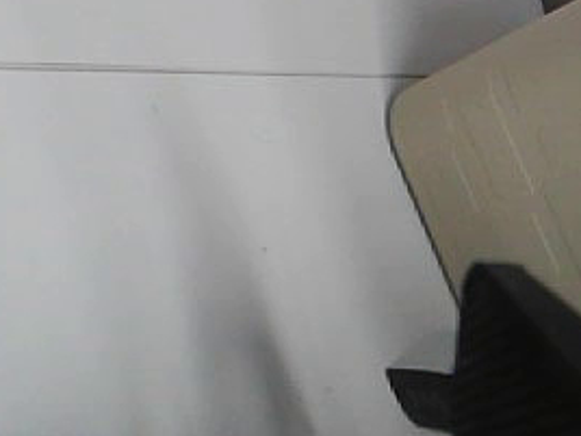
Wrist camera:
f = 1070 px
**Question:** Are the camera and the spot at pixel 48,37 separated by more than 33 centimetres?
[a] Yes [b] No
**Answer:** a

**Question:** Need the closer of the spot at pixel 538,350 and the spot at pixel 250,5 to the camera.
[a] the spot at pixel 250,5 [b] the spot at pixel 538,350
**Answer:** b

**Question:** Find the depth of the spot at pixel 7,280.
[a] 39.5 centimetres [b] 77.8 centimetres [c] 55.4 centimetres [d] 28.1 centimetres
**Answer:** a

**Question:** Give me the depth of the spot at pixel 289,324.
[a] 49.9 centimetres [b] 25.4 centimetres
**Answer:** a

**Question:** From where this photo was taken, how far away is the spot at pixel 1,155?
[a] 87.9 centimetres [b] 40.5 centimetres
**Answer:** b

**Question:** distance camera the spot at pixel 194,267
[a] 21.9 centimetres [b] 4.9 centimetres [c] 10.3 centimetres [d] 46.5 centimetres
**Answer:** d

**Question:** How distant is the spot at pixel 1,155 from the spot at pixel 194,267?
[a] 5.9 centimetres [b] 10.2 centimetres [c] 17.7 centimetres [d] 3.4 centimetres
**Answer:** b

